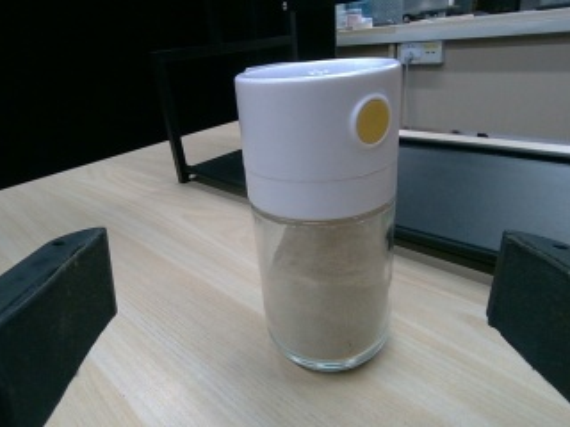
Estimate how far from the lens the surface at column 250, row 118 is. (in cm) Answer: 13.2 cm or so.
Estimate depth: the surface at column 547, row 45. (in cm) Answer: About 133.2 cm from the camera.
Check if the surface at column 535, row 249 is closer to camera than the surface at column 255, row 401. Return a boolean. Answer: True
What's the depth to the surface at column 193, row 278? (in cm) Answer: Depth: 24.9 cm.
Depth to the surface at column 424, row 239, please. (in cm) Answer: Looks like 26.0 cm.
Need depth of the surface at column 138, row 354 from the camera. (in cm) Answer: About 19.0 cm.
